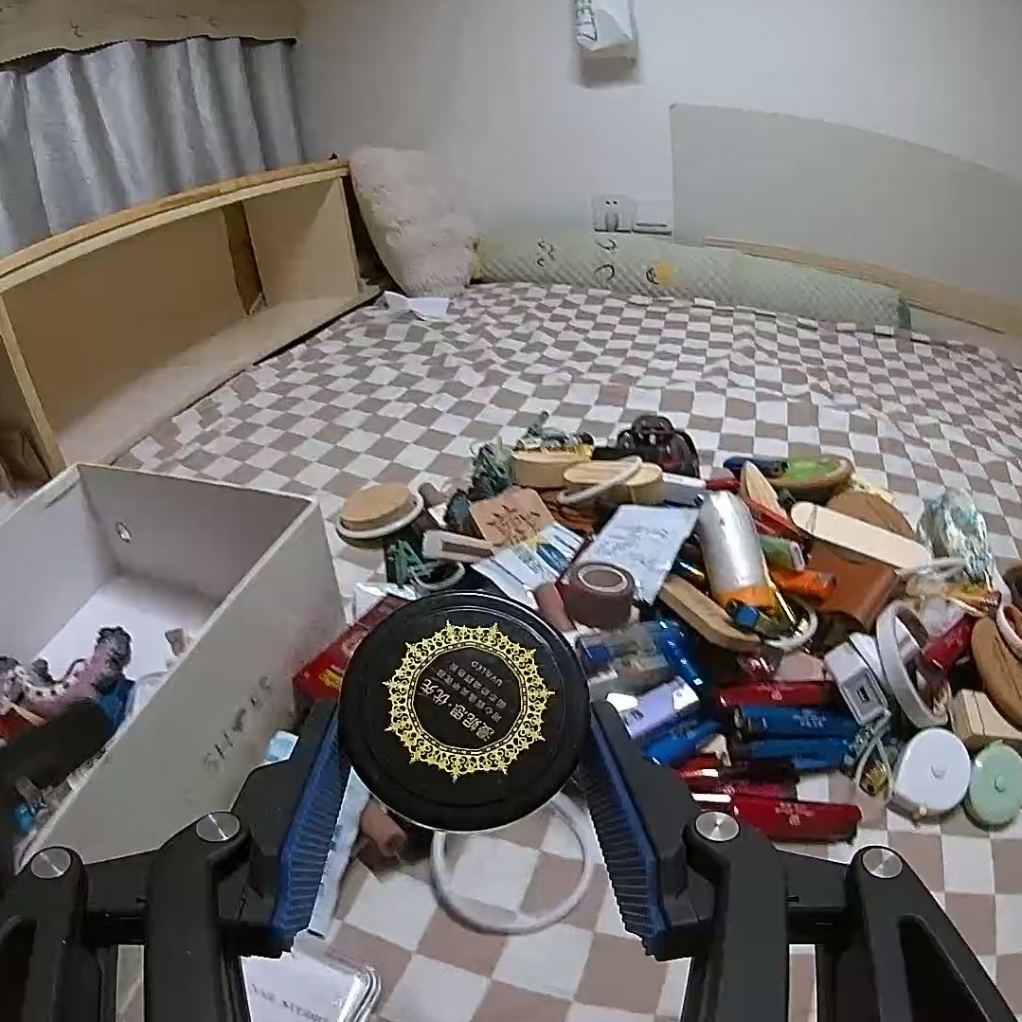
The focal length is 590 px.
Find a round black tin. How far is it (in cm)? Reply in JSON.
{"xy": [462, 700], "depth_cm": 10.8}
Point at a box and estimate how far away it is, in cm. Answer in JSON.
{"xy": [147, 554], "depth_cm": 44.6}
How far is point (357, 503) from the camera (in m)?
0.528
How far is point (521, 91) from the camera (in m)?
0.942
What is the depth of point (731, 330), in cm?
85.1
